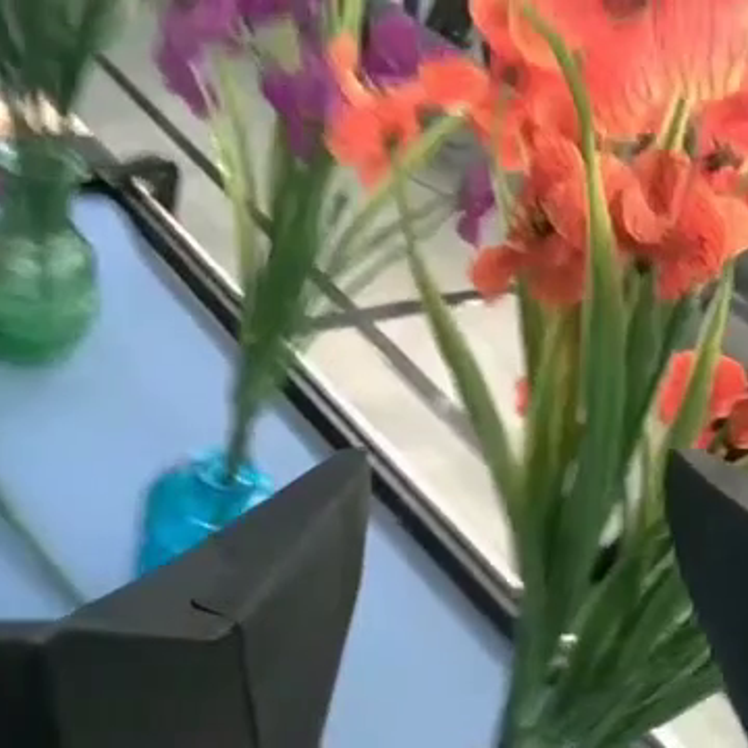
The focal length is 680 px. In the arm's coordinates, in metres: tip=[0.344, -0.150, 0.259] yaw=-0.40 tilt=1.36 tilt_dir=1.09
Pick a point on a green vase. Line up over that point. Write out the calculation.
Green vase: pixel (28, 283)
Where the gripper would land: below the image
Error right in the image ≈ -0.217 m
Error up in the image ≈ 0.273 m
Image right, in the arm's axes = (cos(yaw), sin(yaw)) = (cos(-0.40), sin(-0.40)) = (0.921, -0.389)
Image up, in the arm's axes = (-sin(yaw), cos(yaw)) = (0.389, 0.921)
Move = error right × image right + error up × image up = -0.217 × (0.921, -0.389) + 0.273 × (0.389, 0.921) = (-0.094, 0.336) m
Goal = tip + move = (0.344, -0.150) + (-0.094, 0.336) = (0.250, 0.186) m
Distance to move = √((-0.094)² + 0.336²) = 0.349 m
Lined up already (within 0.02 m)? 0.349 ≥ 0.02, so no
